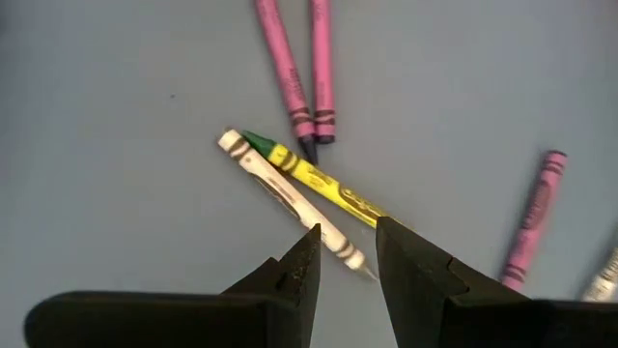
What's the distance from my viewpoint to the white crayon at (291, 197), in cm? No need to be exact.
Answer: 13
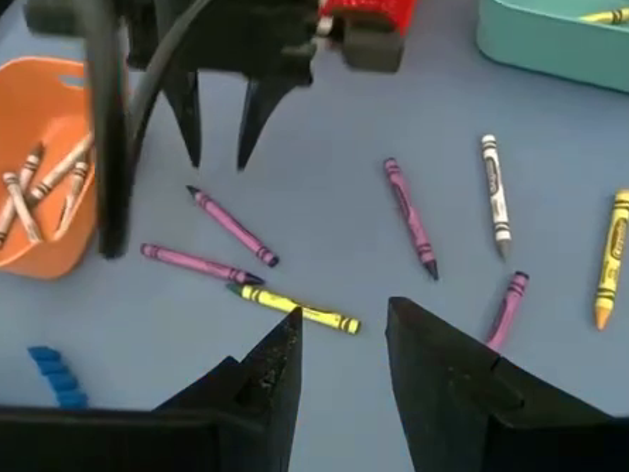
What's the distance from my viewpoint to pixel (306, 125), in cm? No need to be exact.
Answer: 35
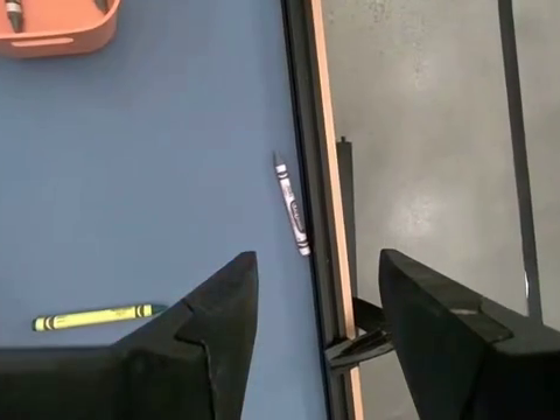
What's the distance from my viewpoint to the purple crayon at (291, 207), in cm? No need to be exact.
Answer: 32
